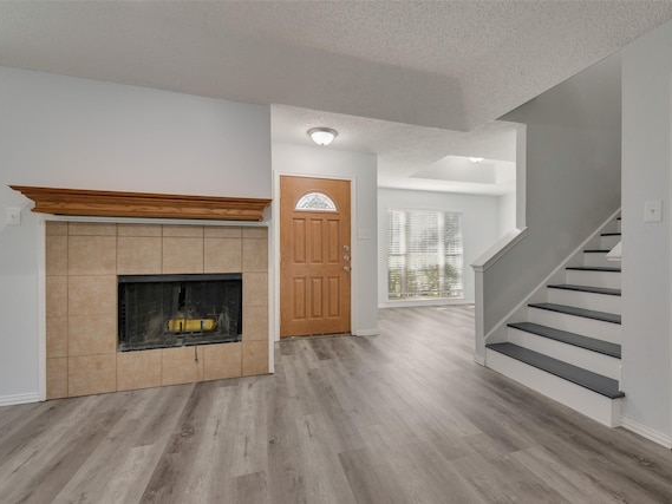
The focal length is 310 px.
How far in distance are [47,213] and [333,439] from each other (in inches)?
97.2

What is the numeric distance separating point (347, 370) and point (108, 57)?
3018 mm

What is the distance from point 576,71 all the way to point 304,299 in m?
3.44

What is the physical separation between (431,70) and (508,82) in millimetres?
623

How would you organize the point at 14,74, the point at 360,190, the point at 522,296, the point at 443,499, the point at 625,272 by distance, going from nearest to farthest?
the point at 443,499
the point at 625,272
the point at 14,74
the point at 522,296
the point at 360,190

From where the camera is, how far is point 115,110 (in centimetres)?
249

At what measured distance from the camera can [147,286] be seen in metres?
2.60

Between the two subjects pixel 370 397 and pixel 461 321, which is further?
pixel 461 321

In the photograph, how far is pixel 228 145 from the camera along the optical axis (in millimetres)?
2700

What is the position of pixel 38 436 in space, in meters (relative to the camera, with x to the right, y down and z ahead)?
(-1.73, 1.08, 1.91)

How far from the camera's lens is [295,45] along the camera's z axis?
2.16 m

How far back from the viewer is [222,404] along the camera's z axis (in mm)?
2234

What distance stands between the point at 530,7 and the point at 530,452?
252 cm

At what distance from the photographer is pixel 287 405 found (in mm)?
2197

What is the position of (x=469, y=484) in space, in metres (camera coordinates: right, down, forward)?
(0.62, 1.07, 1.39)

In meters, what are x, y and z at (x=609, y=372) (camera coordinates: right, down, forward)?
(1.88, 0.82, 2.02)

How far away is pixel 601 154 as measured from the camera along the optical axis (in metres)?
3.23

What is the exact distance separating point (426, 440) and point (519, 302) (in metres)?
1.90

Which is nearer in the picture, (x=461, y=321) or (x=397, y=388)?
(x=397, y=388)

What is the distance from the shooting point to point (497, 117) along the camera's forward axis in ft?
9.33

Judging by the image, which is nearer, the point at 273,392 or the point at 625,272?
the point at 625,272

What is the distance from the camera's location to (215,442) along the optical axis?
1.79 meters

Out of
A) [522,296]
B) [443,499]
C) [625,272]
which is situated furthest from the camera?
[522,296]
